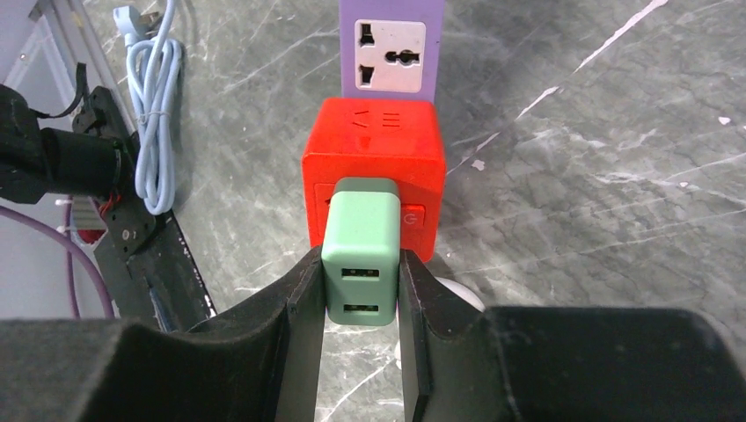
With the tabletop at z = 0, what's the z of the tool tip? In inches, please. approx. 4 in
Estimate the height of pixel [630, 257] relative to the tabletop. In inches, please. approx. 0 in
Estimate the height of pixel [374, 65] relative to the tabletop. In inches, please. approx. 3 in
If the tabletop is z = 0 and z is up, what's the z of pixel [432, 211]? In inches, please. approx. 3 in
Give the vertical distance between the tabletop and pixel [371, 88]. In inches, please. approx. 3 in
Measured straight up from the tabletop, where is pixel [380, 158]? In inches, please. approx. 4 in
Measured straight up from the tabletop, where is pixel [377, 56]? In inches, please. approx. 3 in
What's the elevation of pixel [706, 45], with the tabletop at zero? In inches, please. approx. 0 in
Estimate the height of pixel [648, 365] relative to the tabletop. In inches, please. approx. 8 in
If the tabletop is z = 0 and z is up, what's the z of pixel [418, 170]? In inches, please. approx. 4 in
